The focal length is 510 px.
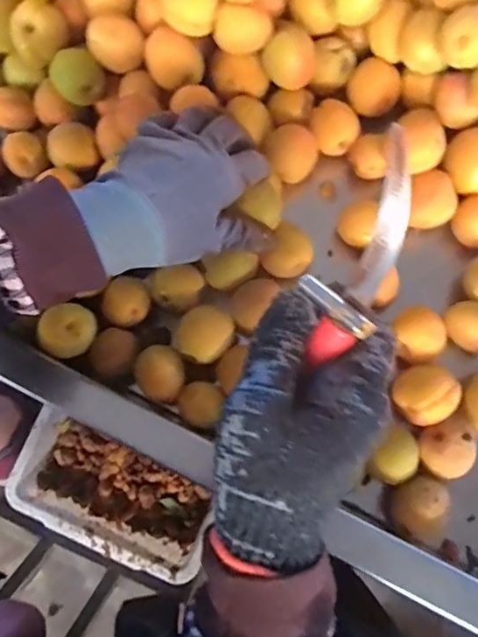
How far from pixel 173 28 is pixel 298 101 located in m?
0.11

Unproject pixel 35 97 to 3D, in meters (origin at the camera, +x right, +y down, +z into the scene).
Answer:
(-0.162, -0.177, 0.416)

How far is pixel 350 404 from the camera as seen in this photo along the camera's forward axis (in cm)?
20.5

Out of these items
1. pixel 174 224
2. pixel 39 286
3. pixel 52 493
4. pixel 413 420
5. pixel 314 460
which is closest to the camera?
pixel 314 460

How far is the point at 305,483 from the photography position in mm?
208

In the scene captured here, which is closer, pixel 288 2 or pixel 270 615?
pixel 270 615

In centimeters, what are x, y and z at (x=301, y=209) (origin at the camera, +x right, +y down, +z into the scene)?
(5.3, -9.1, 42.3)

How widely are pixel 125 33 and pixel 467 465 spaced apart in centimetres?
38.3

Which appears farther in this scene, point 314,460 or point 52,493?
point 52,493

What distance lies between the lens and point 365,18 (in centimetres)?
37.2

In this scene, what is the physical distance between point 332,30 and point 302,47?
0.151 feet

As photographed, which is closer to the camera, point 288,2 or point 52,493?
point 288,2

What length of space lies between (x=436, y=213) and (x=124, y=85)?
25.9 centimetres

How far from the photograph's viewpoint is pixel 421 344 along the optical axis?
0.34 meters

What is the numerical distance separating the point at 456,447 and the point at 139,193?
0.25 meters

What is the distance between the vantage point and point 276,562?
21.4cm

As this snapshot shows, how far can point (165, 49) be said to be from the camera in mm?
373

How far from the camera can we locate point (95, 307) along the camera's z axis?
377 mm

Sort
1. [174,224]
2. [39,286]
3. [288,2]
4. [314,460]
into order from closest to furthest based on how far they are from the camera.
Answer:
[314,460]
[39,286]
[174,224]
[288,2]

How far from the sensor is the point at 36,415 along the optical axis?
2.453ft

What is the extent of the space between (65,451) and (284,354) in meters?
0.62

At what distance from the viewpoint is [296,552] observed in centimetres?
21.7

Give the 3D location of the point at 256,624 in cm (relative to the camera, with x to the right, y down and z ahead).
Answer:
(0.8, 12.8, 21.4)
